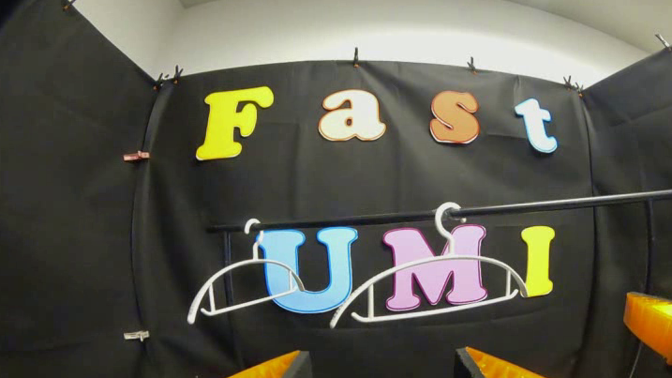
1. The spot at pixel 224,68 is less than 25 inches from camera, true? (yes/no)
No.
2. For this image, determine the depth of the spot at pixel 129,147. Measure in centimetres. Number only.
93.9
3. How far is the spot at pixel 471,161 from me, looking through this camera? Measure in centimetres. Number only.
96.9
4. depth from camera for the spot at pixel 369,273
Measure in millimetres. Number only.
881
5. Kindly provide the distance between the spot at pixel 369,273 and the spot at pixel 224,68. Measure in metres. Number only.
1.123
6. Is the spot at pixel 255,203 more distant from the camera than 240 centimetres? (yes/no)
No.
